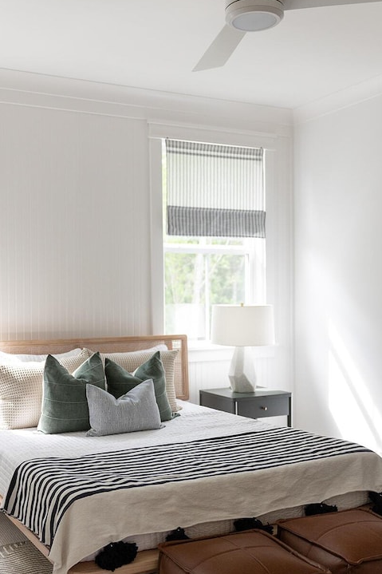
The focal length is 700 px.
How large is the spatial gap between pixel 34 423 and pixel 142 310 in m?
1.35

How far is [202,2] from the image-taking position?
3.55 m

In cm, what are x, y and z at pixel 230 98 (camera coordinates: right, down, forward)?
(30, -143, 536)

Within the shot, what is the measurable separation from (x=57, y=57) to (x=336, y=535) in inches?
127

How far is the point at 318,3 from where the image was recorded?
2.86 metres

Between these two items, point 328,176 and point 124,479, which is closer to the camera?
point 124,479

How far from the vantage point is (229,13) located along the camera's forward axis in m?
2.93

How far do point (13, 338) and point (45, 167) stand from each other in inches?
46.9

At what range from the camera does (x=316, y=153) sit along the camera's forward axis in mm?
5542

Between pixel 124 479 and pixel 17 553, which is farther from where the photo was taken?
pixel 17 553

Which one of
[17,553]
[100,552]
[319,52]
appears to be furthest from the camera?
[319,52]

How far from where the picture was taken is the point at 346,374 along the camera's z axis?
5204 millimetres

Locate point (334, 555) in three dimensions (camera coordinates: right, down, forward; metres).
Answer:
(0.52, 0.97, 2.52)

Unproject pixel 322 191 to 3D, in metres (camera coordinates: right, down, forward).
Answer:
(1.02, -0.73, 5.46)

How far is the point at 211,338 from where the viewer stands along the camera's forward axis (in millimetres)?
5043

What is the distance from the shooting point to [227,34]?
3163 millimetres

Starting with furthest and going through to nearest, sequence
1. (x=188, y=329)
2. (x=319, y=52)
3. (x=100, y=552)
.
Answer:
(x=188, y=329) > (x=319, y=52) > (x=100, y=552)

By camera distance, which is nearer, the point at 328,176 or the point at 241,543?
the point at 241,543

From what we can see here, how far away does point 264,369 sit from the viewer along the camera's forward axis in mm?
5640

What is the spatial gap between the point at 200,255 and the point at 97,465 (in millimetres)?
2677

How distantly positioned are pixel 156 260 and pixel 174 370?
0.84 m

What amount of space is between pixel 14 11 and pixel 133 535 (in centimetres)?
266

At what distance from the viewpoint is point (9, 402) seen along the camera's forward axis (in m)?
4.00
